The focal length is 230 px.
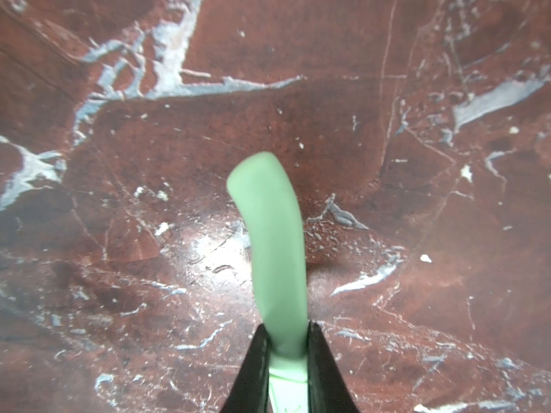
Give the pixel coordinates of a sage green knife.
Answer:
(272, 243)

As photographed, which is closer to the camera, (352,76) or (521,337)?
(352,76)

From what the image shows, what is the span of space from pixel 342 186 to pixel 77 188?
0.115 m

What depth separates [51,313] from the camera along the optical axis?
0.422ft

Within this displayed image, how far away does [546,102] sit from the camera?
8.4 cm

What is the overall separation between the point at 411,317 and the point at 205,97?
140 millimetres

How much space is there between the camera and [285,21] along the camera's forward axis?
81 mm

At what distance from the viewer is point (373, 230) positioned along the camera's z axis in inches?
4.13

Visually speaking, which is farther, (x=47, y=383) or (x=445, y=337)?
(x=47, y=383)

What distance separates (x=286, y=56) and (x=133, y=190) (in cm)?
8.2

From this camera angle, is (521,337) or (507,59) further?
(521,337)

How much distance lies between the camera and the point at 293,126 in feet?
0.302

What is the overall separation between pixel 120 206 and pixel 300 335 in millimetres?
92

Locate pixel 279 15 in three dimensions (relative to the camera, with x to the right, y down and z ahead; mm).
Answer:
(2, -63, 80)

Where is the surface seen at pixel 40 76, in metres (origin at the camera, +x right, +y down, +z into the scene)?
(-0.089, -0.046, 0.092)

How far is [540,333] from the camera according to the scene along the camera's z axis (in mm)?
119

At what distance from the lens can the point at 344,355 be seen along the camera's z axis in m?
0.130

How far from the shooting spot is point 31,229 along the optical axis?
0.370ft
